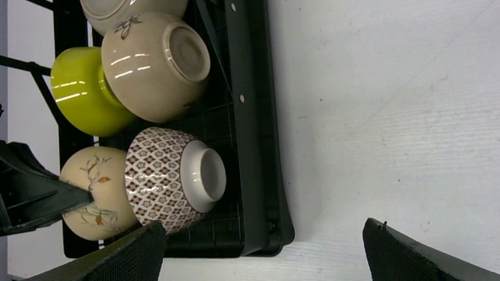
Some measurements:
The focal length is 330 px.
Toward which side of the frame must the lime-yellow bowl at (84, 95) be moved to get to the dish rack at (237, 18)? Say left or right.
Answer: Right.
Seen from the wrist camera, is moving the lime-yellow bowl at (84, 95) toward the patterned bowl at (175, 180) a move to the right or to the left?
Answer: Right.
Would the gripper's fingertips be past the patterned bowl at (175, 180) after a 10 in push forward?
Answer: Yes.
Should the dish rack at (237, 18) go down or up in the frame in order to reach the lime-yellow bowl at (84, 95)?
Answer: Down.
